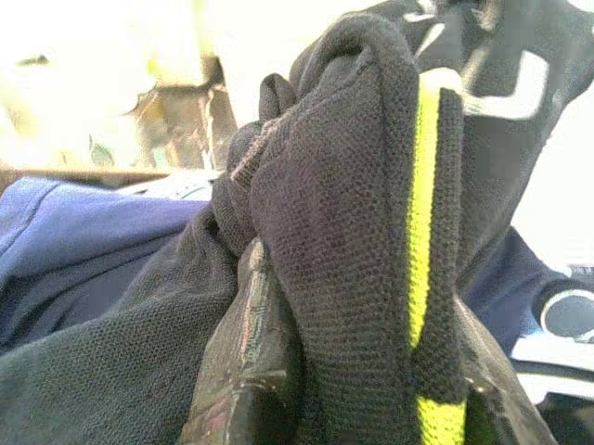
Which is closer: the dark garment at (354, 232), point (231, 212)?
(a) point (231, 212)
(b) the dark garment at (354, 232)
b
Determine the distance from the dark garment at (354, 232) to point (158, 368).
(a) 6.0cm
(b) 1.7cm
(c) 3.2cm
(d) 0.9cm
a
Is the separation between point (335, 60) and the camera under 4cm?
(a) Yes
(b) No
b
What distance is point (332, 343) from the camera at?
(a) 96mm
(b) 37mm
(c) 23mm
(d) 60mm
d
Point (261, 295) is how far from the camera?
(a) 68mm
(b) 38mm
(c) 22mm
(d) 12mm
a
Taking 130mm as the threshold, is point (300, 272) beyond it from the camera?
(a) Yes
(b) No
b
